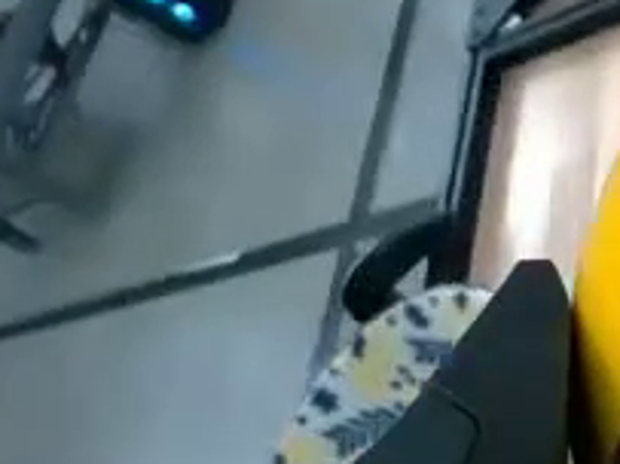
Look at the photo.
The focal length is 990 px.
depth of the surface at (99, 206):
3.40m
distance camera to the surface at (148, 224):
3.05m
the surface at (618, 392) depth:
0.07m
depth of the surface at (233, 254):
2.58m
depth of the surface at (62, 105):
3.47m
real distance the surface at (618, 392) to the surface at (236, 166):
2.71m
